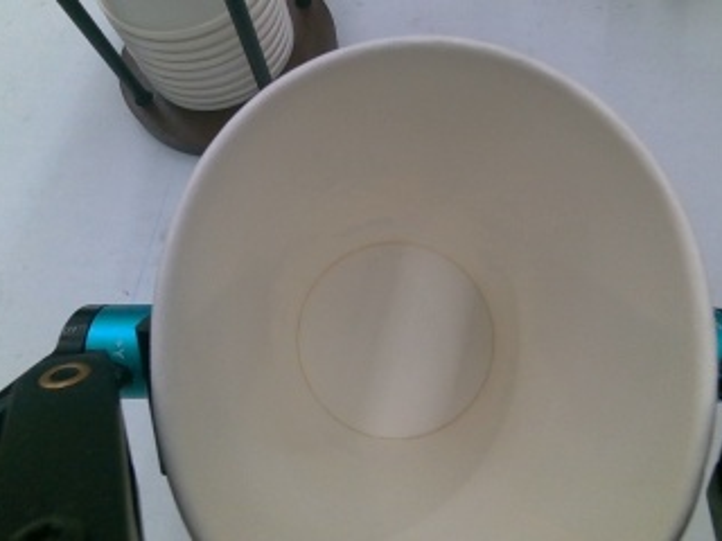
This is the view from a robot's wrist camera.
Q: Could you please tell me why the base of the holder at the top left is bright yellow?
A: The base of that holder is actually dark brown, not bright yellow.
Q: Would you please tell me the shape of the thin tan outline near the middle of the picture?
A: A circle
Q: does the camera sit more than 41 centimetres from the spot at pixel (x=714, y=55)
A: No.
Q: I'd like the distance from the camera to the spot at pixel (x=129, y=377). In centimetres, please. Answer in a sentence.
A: The z-distance from the camera to the spot at pixel (x=129, y=377) is 7.9 centimetres.
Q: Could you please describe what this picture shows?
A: It shows a close view down into an empty off-white cup between the parts of a gripper, with a stack of pale cups in a dark holder behind it on a white surface.
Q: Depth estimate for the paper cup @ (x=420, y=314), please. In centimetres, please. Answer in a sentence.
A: The range from the camera to the paper cup @ (x=420, y=314) is 12.2 centimetres.
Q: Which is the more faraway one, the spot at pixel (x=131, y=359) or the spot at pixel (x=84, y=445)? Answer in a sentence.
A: Of the spot at pixel (x=131, y=359) and the spot at pixel (x=84, y=445), the more remote from the camera is the spot at pixel (x=131, y=359).
